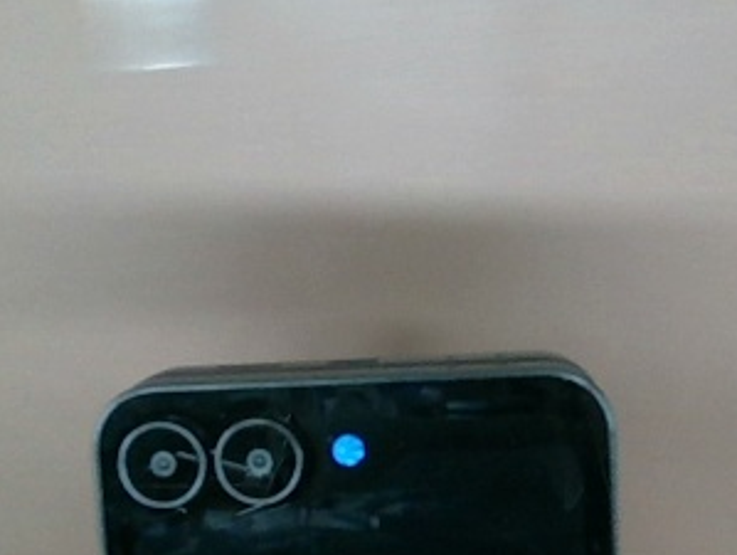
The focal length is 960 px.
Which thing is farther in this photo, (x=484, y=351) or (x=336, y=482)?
(x=484, y=351)

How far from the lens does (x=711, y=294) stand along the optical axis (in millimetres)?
254

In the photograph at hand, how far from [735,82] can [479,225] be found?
0.076 metres

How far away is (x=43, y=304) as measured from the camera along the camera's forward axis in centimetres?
26.5

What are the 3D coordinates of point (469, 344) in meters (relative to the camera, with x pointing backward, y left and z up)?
(-0.261, -0.028, -0.018)

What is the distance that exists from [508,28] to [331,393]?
0.492 ft

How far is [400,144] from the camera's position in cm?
25.3

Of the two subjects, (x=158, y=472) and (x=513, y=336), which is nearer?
(x=158, y=472)

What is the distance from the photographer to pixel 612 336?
0.258m

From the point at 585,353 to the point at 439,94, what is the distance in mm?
80

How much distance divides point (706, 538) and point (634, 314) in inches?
2.78

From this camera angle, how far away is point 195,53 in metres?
0.252

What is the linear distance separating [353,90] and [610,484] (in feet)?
0.497

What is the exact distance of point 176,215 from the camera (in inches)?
10.20

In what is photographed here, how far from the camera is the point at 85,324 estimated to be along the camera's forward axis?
0.265 meters

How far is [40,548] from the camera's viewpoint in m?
0.277

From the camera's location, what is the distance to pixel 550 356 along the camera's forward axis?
0.135m

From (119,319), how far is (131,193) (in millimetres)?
34

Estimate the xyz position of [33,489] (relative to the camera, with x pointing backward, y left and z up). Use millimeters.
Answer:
(-274, 94, -60)

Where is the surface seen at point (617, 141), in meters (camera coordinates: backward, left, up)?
(-0.249, -0.066, 0.036)

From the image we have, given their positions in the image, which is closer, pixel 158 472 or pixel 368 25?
pixel 158 472
